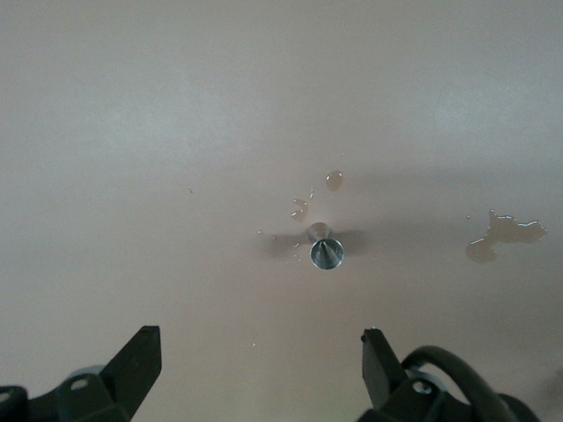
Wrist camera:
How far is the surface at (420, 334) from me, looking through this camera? Looks like 0.644m.
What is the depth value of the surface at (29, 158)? I'd estimate 0.585m.
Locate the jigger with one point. (326, 254)
